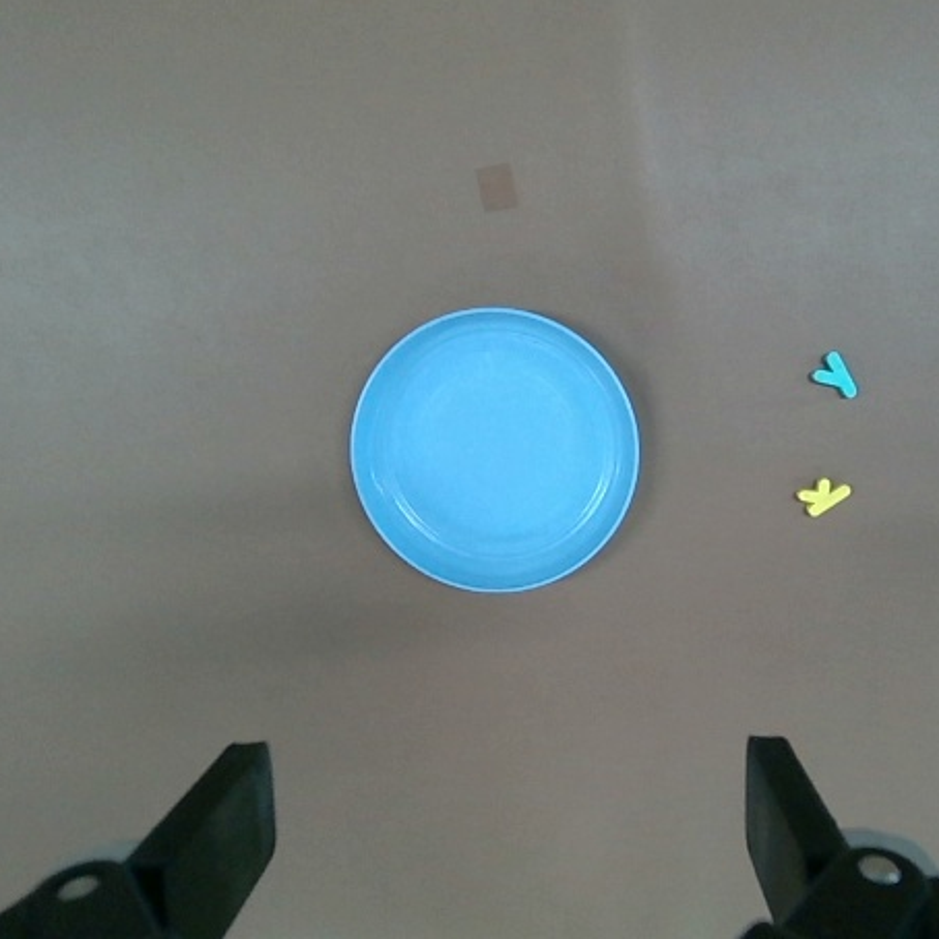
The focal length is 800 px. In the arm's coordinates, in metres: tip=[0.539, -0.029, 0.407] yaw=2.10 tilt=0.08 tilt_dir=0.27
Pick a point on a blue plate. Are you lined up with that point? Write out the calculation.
Blue plate: at (495, 441)
Spot straight below the gripper: (561, 441)
Error right in the image ~ -0.046 m
Error up in the image ~ 0.000 m
Image right, in the arm's axes = (cos(yaw), sin(yaw)) = (cos(2.10), sin(2.10)) = (-0.505, 0.863)
Image up, in the arm's axes = (-sin(yaw), cos(yaw)) = (-0.863, -0.505)
Move = error right * image right + error up * image up = -0.046 * (-0.505, 0.863) + 0.000 * (-0.863, -0.505) = (0.023, -0.040) m
Target = tip + move = (0.539, -0.029) + (0.023, -0.040) = (0.562, -0.069) m
Length of the move = sqrt(0.023**2 + (-0.040)**2) = 0.046 m
Lined up (within 0.02 m)? 0.046 >= 0.02, so no
